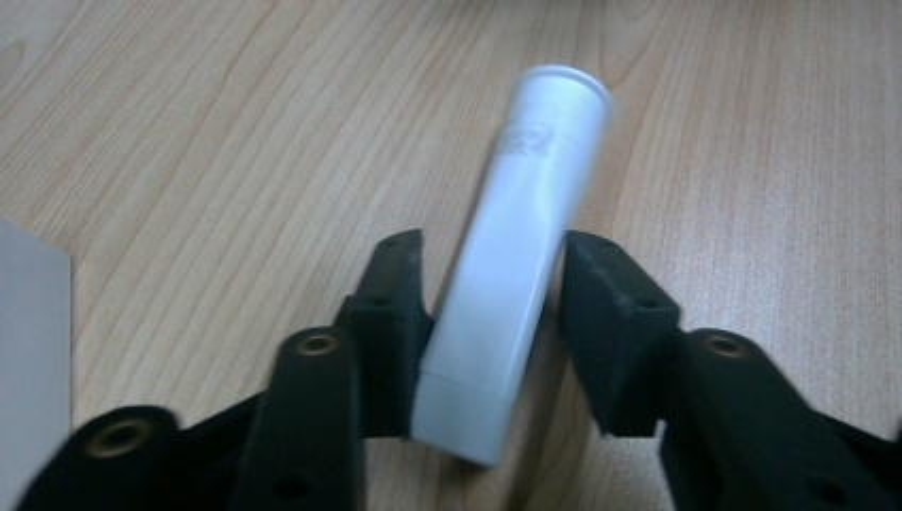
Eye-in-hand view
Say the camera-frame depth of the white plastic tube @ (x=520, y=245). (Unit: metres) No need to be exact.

0.09 m from the camera.

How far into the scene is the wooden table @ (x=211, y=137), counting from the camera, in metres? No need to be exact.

I'd say 0.15 m.

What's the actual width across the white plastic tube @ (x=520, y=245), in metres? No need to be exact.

Just about 0.02 m.

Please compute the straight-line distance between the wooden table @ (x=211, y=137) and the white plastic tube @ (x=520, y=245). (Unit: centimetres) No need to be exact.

Roughly 11 cm in a straight line.

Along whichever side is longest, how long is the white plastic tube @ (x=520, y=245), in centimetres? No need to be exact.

It measures roughly 9 cm.

